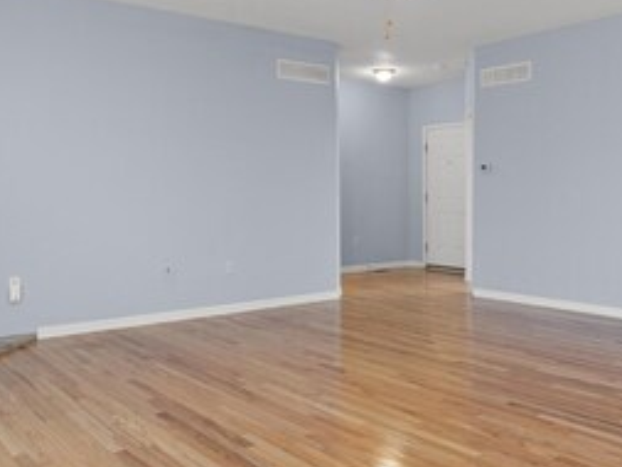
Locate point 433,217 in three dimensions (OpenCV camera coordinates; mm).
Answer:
(1800, -254, 9750)

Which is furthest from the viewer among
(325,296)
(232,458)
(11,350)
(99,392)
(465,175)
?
(465,175)

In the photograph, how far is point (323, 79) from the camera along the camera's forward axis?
6.99 metres

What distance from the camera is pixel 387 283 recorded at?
8.37 metres

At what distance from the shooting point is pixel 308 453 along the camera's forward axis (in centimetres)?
301

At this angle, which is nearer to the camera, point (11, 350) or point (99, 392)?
point (99, 392)

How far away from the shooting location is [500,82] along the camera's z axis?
6.85m

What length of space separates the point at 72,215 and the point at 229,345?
170cm

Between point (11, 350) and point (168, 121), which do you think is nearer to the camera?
point (11, 350)

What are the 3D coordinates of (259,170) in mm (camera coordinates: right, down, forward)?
(-474, -624, 6635)

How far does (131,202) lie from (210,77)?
1354 mm

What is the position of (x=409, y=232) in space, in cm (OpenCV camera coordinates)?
(149, -4, 1010)

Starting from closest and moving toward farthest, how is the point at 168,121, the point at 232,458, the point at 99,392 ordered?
1. the point at 232,458
2. the point at 99,392
3. the point at 168,121

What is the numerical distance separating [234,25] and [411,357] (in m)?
3.57

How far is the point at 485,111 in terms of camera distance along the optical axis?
7.02 m

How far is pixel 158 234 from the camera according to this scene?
19.9 feet

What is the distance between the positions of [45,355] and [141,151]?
1.86 meters

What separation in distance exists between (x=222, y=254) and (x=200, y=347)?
1.47 meters

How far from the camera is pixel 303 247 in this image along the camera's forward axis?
22.8 ft

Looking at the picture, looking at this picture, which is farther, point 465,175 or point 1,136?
point 465,175

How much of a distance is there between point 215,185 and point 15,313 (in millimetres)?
1944

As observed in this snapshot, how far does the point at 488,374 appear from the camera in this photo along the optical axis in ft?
13.7

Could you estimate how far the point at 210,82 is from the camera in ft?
20.6
